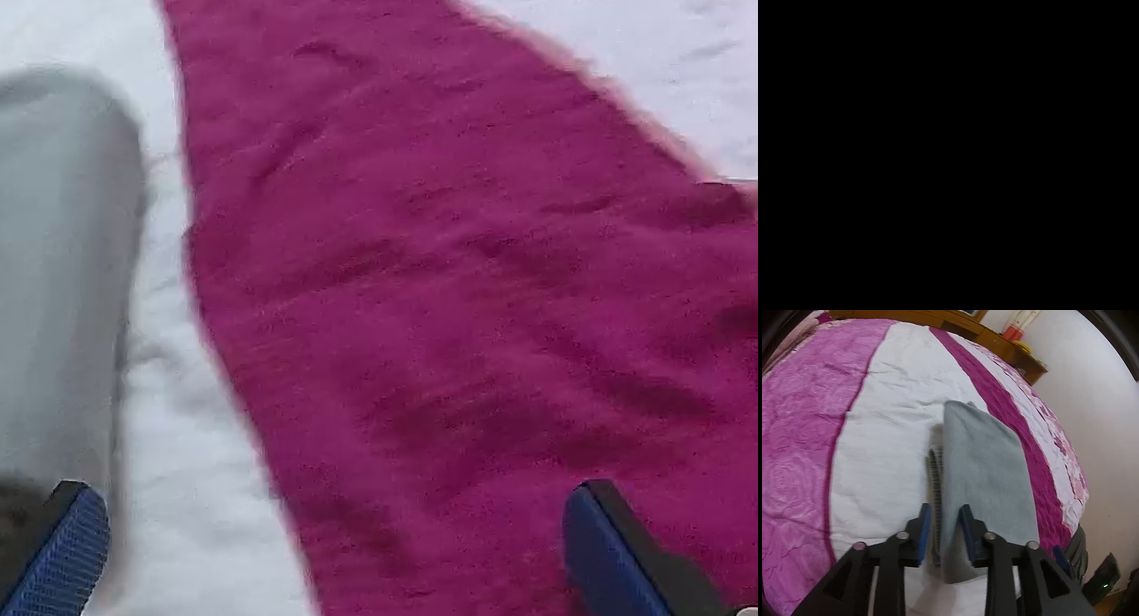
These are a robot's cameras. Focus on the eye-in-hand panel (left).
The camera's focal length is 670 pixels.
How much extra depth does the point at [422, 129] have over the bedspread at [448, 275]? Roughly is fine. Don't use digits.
Six centimetres.

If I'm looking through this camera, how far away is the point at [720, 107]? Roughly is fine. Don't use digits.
Twenty-five centimetres.

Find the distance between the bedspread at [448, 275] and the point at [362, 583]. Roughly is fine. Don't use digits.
Ten centimetres.

